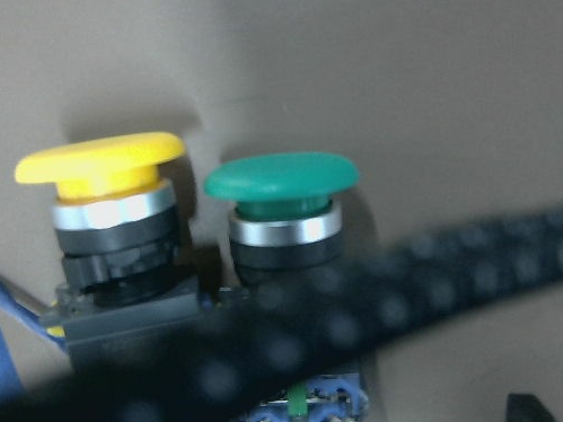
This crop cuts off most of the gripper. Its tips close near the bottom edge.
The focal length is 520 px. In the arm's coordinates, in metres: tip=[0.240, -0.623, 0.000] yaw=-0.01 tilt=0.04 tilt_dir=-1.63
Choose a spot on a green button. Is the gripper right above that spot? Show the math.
Green button: at (278, 186)
Spot straight below the gripper: (348, 410)
Offset right in the image ~ -0.018 m
Offset up in the image ~ 0.071 m
Image right, in the arm's axes = (cos(yaw), sin(yaw)) = (cos(-0.01), sin(-0.01)) = (1.000, -0.010)
Image up, in the arm's axes = (-sin(yaw), cos(yaw)) = (0.010, 1.000)
Move = offset right * image right + offset up * image up = -0.018 * (1.000, -0.010) + 0.071 * (0.010, 1.000) = (-0.017, 0.071) m
Goal = tip + move = (0.240, -0.623) + (-0.017, 0.071) = (0.223, -0.552) m
Length of the move = sqrt((-0.017)**2 + 0.071**2) = 0.073 m
Lined up (within 0.02 m)? 0.073 >= 0.02, so no
